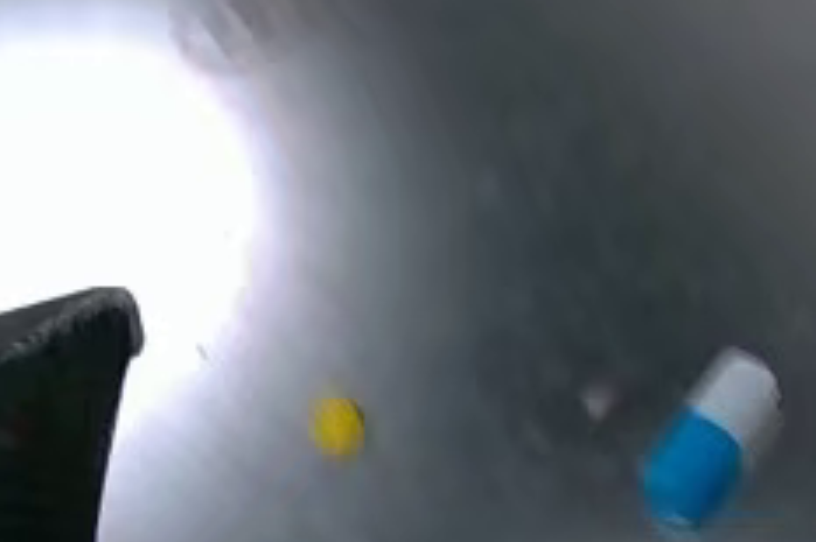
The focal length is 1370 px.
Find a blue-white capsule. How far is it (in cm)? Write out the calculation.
Location: (709, 435)
Edges: (655, 523), (766, 365)
Size in pixels = sqrt((766 - 655)**2 + (523 - 365)**2) = 193 px
Real size ~ 2.2 cm
Distance from the camera = focal length * real size / size in pixels = 1370 * 2.2 / 193 = 15.6 cm
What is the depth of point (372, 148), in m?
0.18
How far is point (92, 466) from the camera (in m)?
0.09
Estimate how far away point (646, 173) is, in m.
0.17
